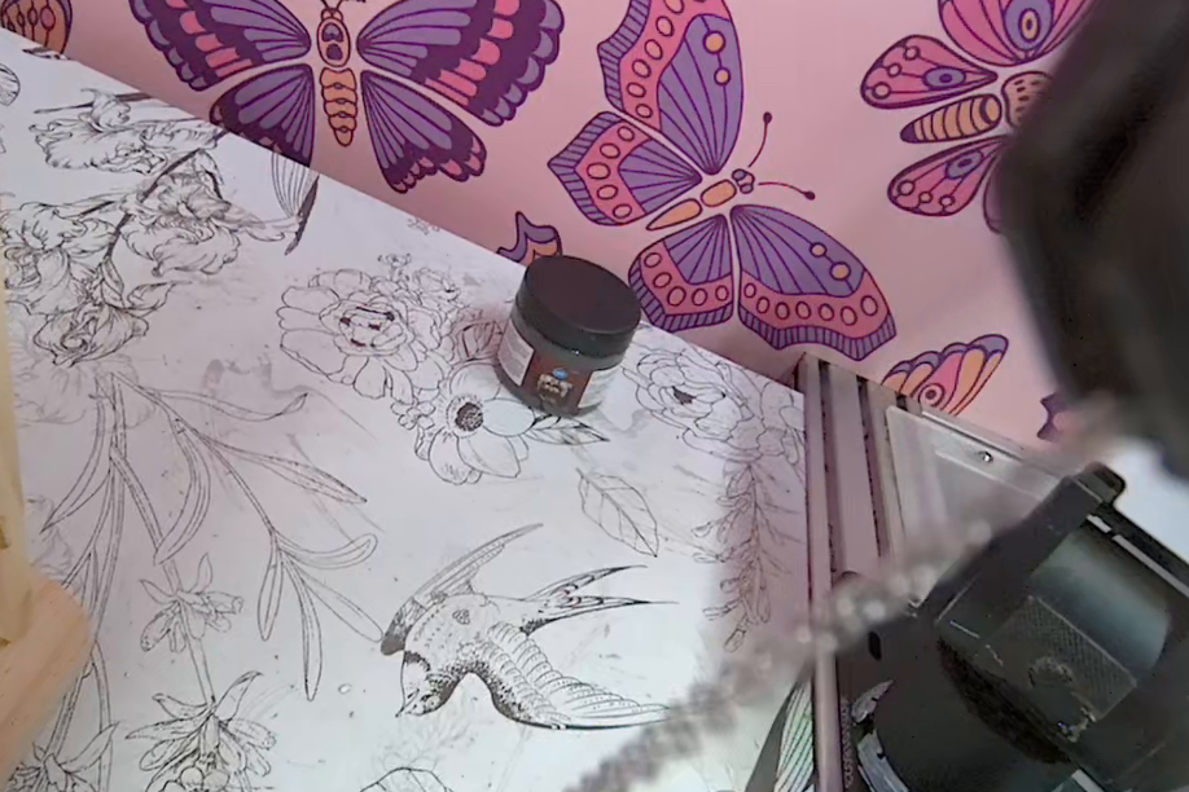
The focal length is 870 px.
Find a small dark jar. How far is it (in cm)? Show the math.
Position in the image: (575, 313)
Edge pixels: (541, 411), (593, 264)
Size in the image = √((593 - 541)² + (411 - 264)²) = 156 px
Physical size ≈ 8.5 cm
Distance = focal length · physical size / size in the image = 870 · 8.5 / 156 = 47.4 cm
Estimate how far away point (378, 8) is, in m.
0.598
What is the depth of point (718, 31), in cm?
54.8
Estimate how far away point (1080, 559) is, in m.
0.281
